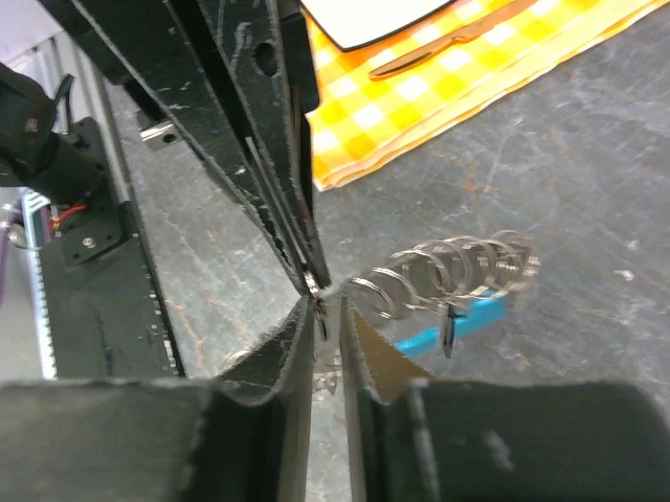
how far between point 139,23 and point 72,301
Report lengths in m. Leave out the unit. Answer: 0.388
How far back from the lens is point 517,411 in m? Leave out the unit. Answer: 0.033
ok so point 443,67 and point 545,222, which one is further away from the camera in this shot Answer: point 443,67
